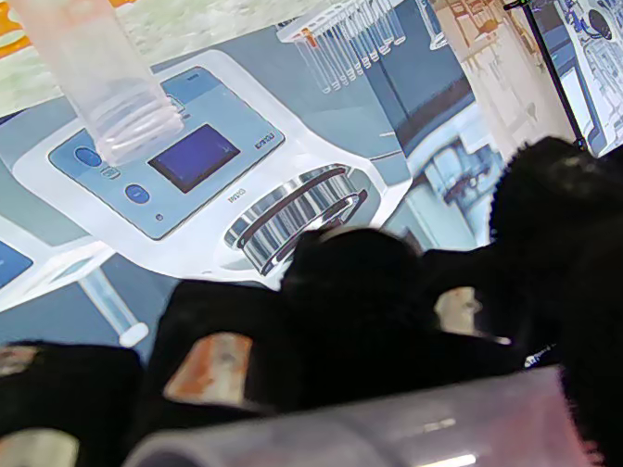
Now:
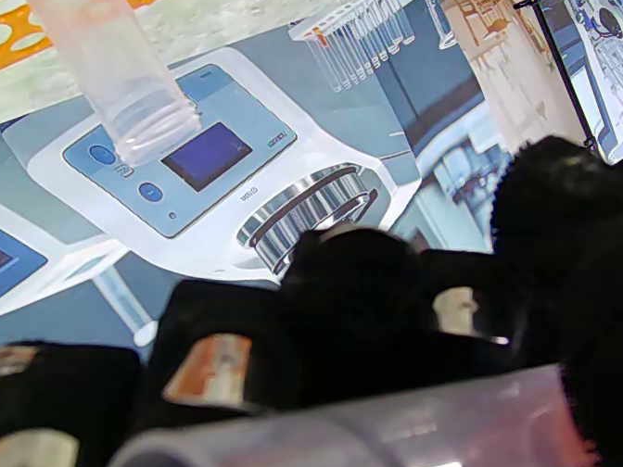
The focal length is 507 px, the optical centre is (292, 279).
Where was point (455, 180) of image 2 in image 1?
[446, 180]
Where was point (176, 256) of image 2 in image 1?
[163, 258]
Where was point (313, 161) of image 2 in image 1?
[302, 163]
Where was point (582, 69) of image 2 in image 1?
[572, 70]
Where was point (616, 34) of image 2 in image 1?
[605, 36]
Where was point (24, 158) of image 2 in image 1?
[9, 161]
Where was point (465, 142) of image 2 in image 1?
[456, 142]
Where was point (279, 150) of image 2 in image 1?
[267, 152]
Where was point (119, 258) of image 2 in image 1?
[105, 260]
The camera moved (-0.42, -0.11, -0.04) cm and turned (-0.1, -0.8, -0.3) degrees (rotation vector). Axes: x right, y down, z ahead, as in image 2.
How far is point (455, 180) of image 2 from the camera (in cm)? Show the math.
In image 1: (446, 180)
Lens distortion: small
With the camera's turn undone = (446, 180) rotated by (0.1, 0.8, 0.3) degrees = (454, 179)
Shift in x = 454 - 455 = -1 px, too small to triangulate
Depth: about 121.2 cm
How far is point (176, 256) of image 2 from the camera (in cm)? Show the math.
In image 1: (163, 258)
Lens distortion: small
With the camera's turn undone = (163, 258) rotated by (0.1, 0.8, 0.3) degrees = (171, 257)
Shift in x = 171 - 176 = -5 px, too small to triangulate
Depth: about 66.4 cm
